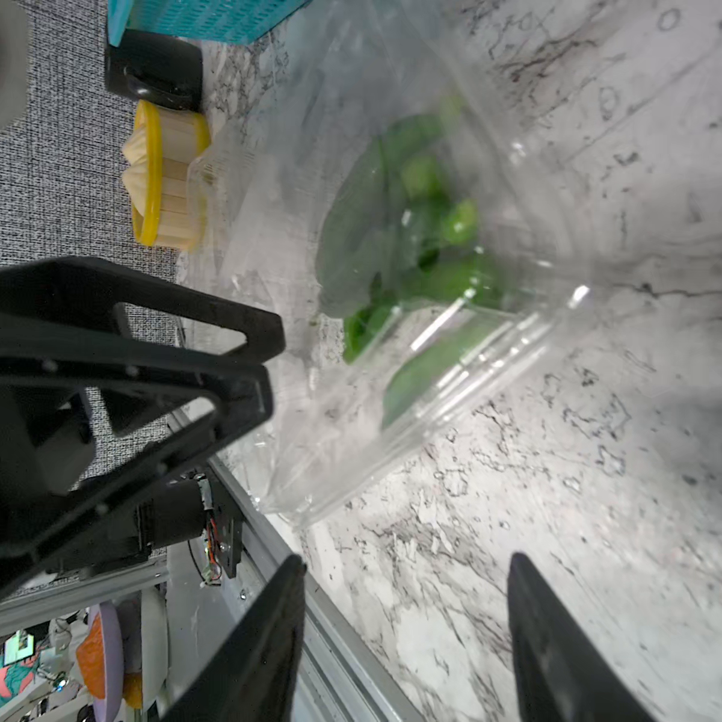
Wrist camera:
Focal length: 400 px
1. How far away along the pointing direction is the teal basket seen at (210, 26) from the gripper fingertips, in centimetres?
33.8 cm ahead.
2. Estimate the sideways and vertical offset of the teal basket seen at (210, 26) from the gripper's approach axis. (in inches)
Move 6.3 in to the left and 6.3 in up.
